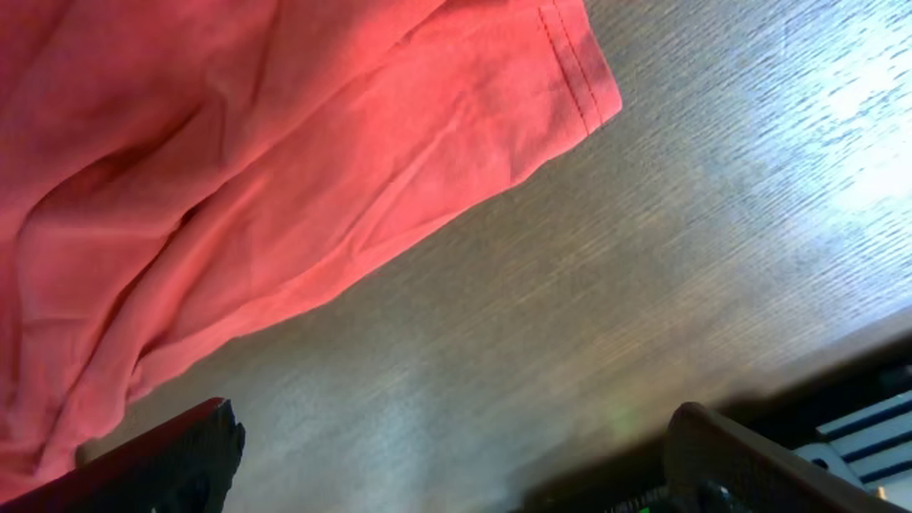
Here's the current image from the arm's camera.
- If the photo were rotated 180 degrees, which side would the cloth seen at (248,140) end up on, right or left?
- Right
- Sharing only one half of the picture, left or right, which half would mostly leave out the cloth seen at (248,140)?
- Right
